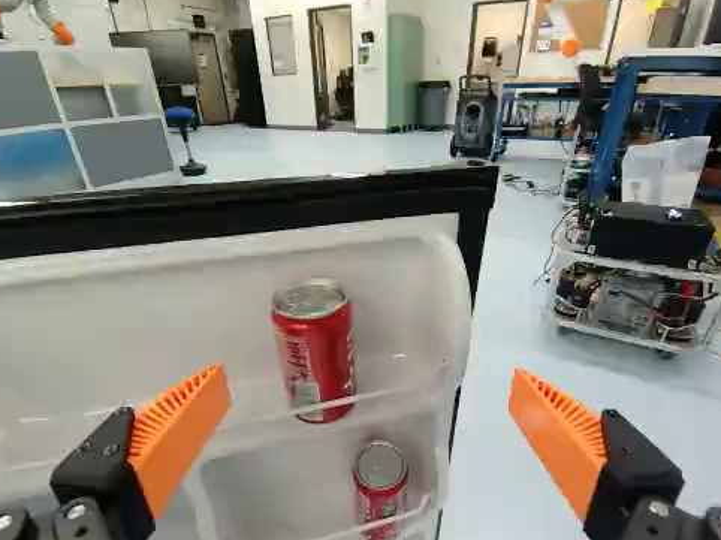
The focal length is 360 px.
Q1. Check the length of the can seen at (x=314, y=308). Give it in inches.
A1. My estimate is 4 inches.

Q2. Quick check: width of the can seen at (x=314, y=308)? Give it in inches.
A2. Around 2 inches across.

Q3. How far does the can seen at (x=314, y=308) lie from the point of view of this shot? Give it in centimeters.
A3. Looks like 24 centimeters.

